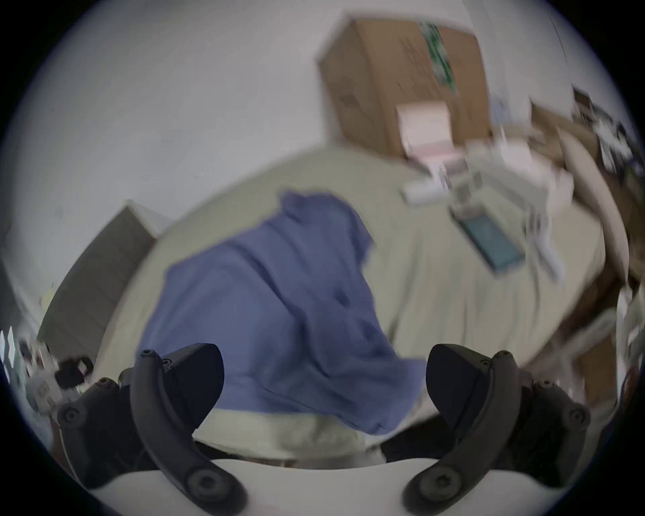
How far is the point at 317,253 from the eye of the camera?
0.350 metres

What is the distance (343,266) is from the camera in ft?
1.026

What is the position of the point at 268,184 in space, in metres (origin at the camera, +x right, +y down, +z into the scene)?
(-0.226, -0.314, 0.751)

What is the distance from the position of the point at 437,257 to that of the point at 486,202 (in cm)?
21.6

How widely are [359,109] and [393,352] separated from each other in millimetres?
785

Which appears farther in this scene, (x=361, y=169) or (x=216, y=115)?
(x=216, y=115)

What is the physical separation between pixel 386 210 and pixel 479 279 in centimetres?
23.5

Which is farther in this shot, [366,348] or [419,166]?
[419,166]

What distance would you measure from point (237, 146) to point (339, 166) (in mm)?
687

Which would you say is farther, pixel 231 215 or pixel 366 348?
pixel 231 215

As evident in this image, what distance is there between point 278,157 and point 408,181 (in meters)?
0.840

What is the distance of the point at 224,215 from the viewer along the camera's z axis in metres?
0.688

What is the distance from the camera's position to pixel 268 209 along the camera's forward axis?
1.847ft

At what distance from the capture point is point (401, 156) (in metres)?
0.545

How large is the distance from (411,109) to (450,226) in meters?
0.427

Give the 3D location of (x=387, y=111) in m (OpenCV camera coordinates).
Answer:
(0.196, -0.444, 0.441)

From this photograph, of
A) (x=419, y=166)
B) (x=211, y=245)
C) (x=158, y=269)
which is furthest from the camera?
(x=158, y=269)

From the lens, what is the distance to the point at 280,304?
0.988 ft

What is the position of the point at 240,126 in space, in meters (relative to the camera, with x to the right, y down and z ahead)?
(-0.456, -0.740, 0.838)

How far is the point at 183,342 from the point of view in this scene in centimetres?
29.1

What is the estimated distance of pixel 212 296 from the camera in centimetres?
36.8

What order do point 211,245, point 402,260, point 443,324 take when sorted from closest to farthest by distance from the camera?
point 443,324 < point 402,260 < point 211,245

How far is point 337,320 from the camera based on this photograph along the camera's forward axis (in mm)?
249
